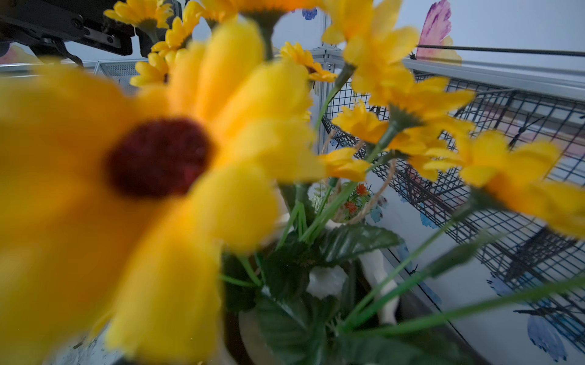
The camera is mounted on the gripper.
[request] 56 centimetres — is the spot at (469, 52) closer than that to the camera? Reply YES or NO.
[reply] YES.
[request] camera to the spot at (531, 80) distance pls
Use centimetres.
[reply] 23.4 centimetres.
[request] Guess how far the spot at (297, 322) is from the lens. Use centimetres.
[reply] 7.7 centimetres.
[request] Out of the spot at (535, 352) and the spot at (60, 35), which is closer in?
[reply] The spot at (60, 35).
[request] Which is at less depth: the spot at (432, 38) or the spot at (278, 304)?
[reply] The spot at (278, 304).
